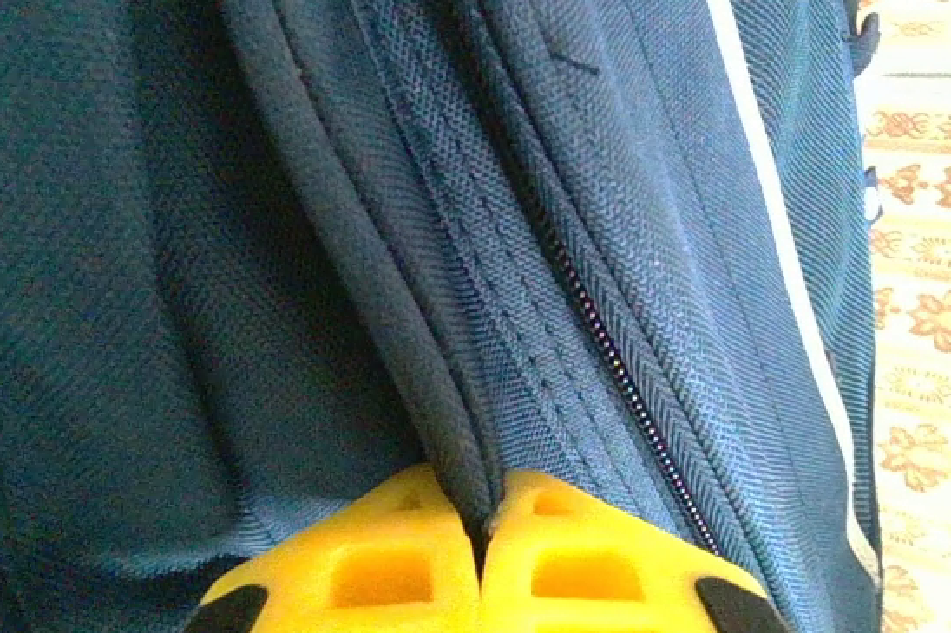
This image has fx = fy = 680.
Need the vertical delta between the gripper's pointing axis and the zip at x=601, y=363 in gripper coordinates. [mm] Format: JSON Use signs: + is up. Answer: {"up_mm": 15}
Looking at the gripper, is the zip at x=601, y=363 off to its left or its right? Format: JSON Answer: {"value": "right"}
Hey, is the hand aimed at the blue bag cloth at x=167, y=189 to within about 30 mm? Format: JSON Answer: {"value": false}
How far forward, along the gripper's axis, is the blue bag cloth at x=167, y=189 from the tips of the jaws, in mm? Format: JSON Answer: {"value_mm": 7}
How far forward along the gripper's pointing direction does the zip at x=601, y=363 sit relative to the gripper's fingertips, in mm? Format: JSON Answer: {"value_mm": 13}
